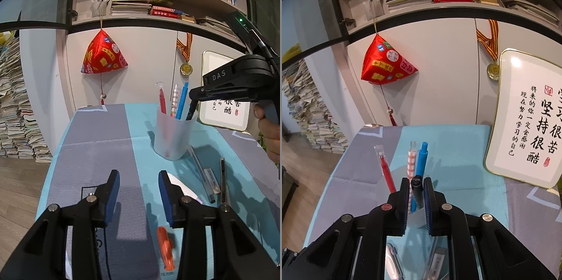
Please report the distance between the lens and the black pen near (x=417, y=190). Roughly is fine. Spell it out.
four inches
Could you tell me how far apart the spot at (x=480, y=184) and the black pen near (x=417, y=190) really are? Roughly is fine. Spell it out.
seven inches
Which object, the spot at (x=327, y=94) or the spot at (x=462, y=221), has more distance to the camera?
the spot at (x=327, y=94)
